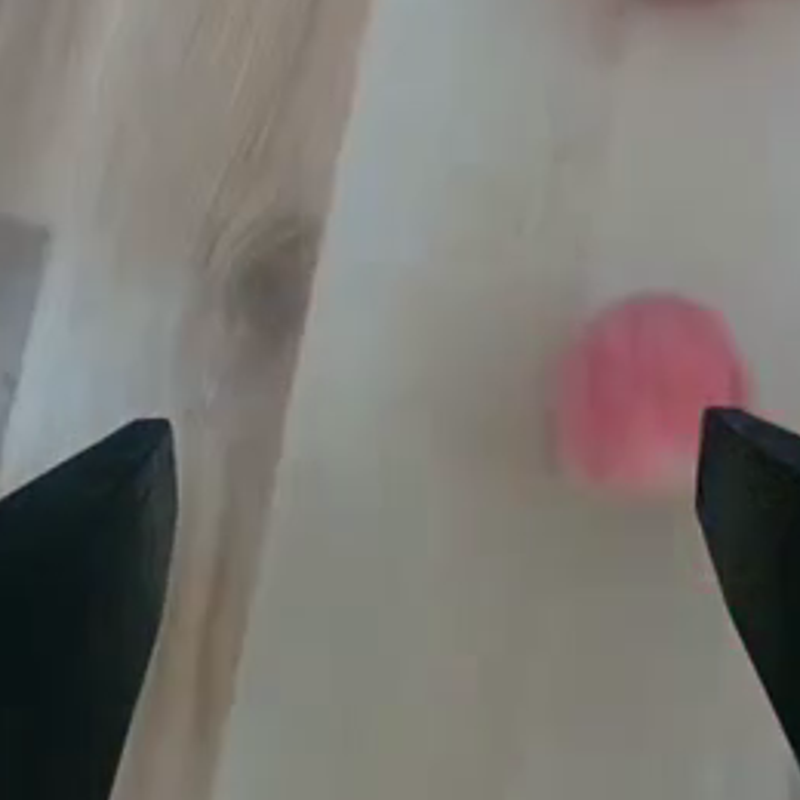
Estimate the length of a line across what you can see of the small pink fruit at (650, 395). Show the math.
Real span ~ 3.0 cm
Edges: (626, 491), (675, 297)
Span in pixels = sqrt((675 - 626)**2 + (491 - 297)**2) = 200 px
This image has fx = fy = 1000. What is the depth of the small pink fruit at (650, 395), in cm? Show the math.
Depth = focal length * real span / span in pixels = 1000 * 3.0 / 200 = 15.0 cm
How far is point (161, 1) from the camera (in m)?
0.172
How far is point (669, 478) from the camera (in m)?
0.144
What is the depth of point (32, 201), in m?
0.166
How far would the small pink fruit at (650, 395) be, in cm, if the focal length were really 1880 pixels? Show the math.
Depth = focal length * real span / span in pixels = 1880 * 3.0 / 200 = 28.2 cm
